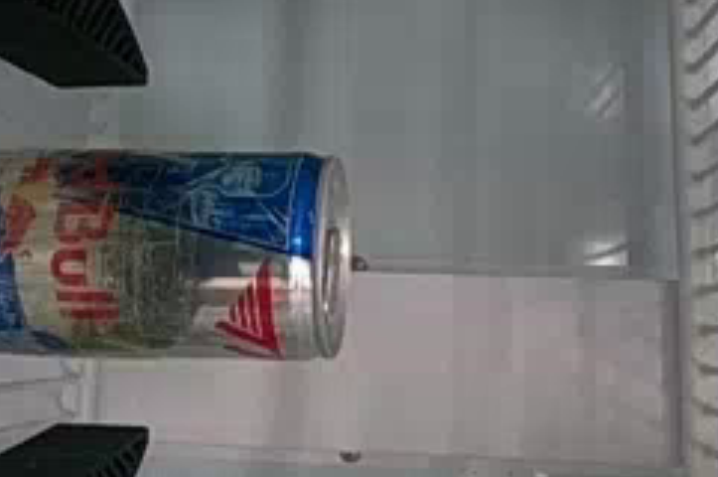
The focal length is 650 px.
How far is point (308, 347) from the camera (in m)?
0.153
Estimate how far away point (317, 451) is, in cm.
29.7
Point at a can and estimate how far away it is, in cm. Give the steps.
Position in the image: (126, 254)
Edges: (93, 352), (96, 153)
Apparent span = √((96 − 93)² + (352 − 153)²) = 199 px
Physical span ≈ 4.7 cm
Depth = focal length × physical span / apparent span = 650 × 4.7 / 199 = 15.4 cm
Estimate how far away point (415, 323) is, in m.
0.300
